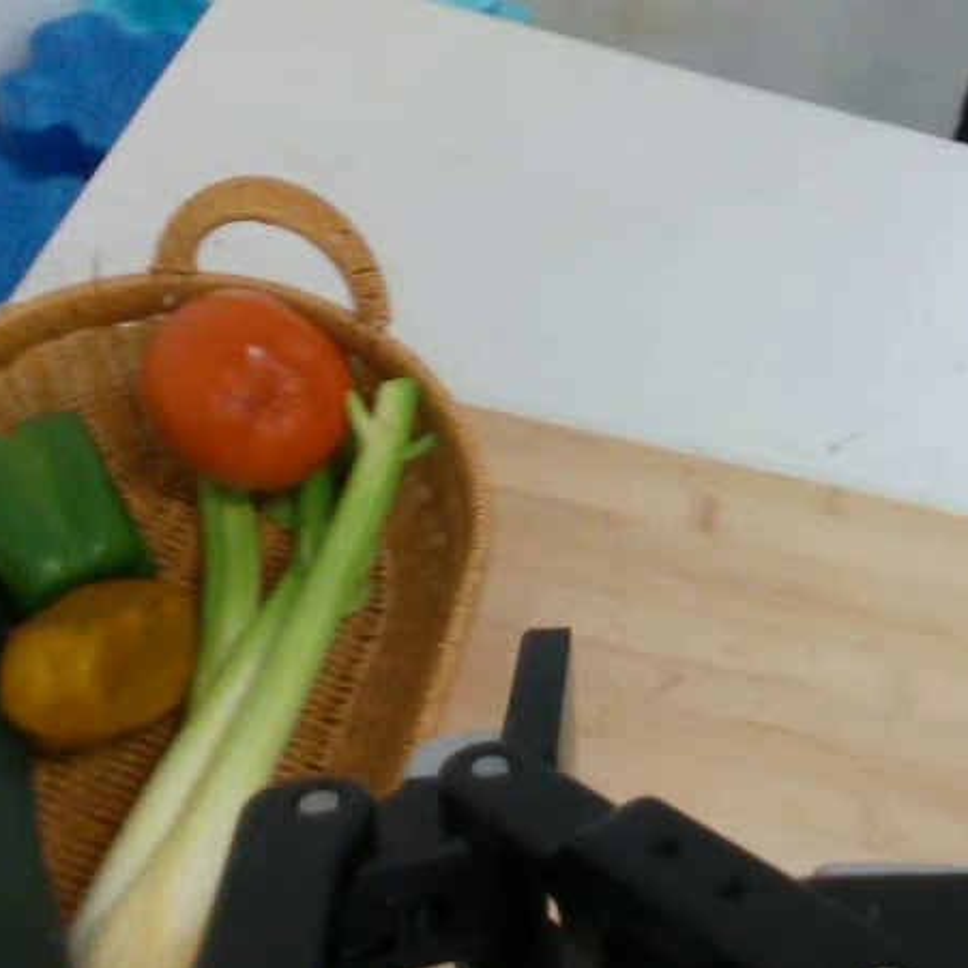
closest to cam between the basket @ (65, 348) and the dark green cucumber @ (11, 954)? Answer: The dark green cucumber
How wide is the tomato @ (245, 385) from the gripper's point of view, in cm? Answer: 8.9 cm
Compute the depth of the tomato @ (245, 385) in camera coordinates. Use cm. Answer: 56.2 cm
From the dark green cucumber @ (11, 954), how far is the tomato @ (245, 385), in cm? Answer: 24.2 cm
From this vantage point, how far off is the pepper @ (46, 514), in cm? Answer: 54.3 cm
